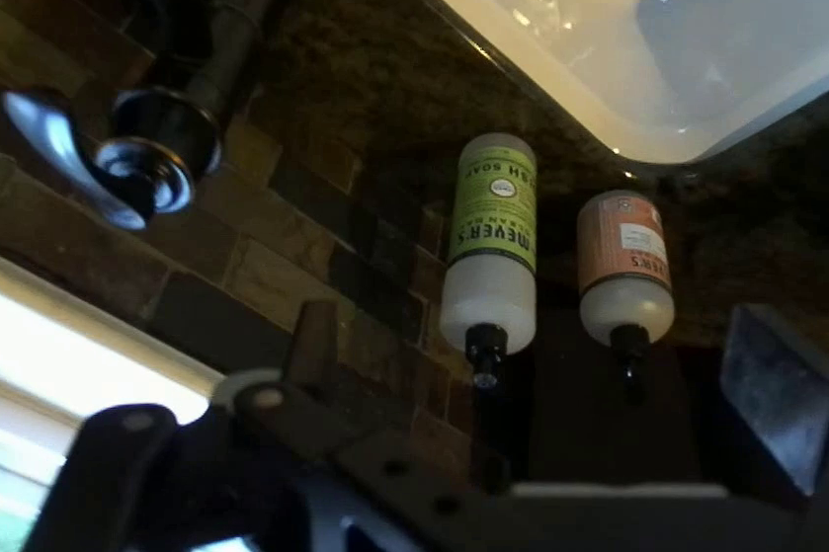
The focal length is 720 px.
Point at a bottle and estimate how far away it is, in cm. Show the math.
Location: (489, 280)
Edge pixels: (448, 260), (534, 261)
Size in the image = sqrt((534 - 448)^2 + (261 - 260)^2) = 86 px
Real size: about 5.7 cm
Depth = focal length * real size / size in the image = 720 * 5.7 / 86 = 47.7 cm
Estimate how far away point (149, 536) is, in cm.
9.1
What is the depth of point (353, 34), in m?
0.526
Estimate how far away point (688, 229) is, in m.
0.620
